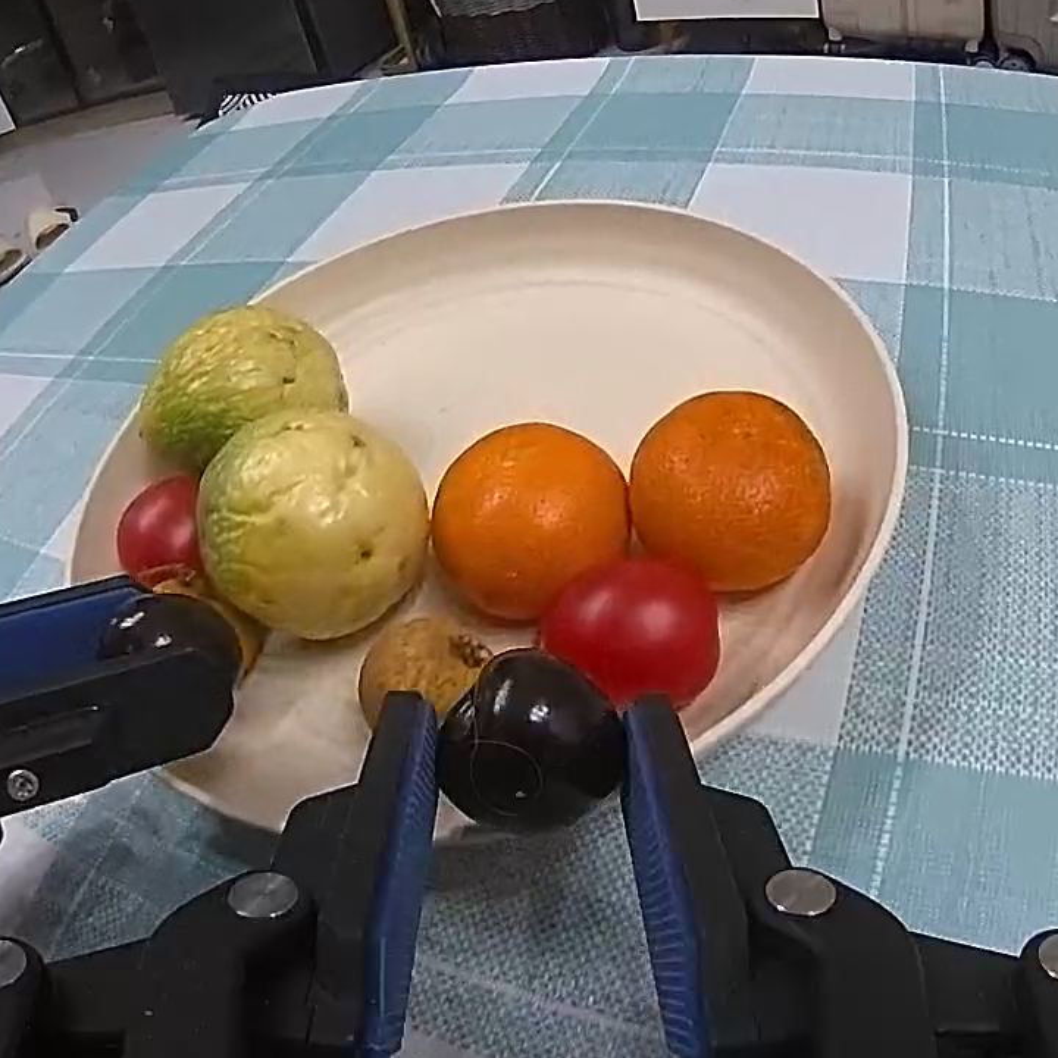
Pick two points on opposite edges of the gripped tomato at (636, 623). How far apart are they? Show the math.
Actual size ≈ 3.0 cm
Endpoints: (576, 577), (710, 681)
Apparent size = √((710 - 576)² + (681 - 577)²) = 170 px
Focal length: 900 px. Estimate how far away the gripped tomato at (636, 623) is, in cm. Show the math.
Distance from the camera = focal length × actual size / apparent size = 900 × 3.0 / 170 = 15.9 cm
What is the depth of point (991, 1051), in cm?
6.3
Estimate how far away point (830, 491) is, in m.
0.188
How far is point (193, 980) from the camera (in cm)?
6.4
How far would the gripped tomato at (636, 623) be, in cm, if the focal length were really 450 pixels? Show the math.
Distance from the camera = focal length × actual size / apparent size = 450 × 3.0 / 170 = 7.9 cm
